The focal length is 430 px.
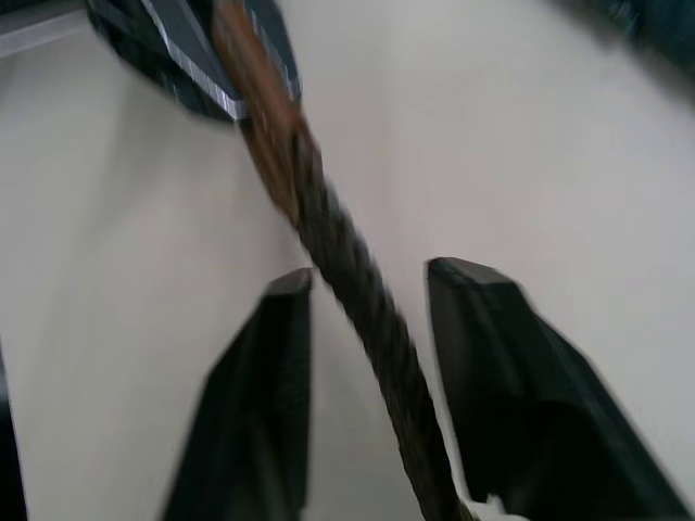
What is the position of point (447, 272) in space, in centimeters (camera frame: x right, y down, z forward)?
(1.9, 0.3, 8.1)

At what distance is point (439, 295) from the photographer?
0.272ft

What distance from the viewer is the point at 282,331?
2.76 inches

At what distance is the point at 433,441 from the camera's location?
3.11 inches

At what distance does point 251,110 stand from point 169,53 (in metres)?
0.022

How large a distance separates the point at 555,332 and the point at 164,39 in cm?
10.0

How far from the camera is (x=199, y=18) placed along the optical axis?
0.321 feet

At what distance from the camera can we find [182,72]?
95 millimetres

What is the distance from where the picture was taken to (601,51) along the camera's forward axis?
0.593 ft

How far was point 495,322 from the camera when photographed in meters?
0.065

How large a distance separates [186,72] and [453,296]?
7.5 cm

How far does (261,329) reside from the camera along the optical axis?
2.76 inches

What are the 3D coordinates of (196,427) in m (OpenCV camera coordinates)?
(-0.022, 0.025, 0.062)

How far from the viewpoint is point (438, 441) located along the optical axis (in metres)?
0.080

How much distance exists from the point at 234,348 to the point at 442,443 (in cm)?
4.3

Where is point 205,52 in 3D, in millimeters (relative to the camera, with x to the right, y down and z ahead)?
(-32, -46, 95)
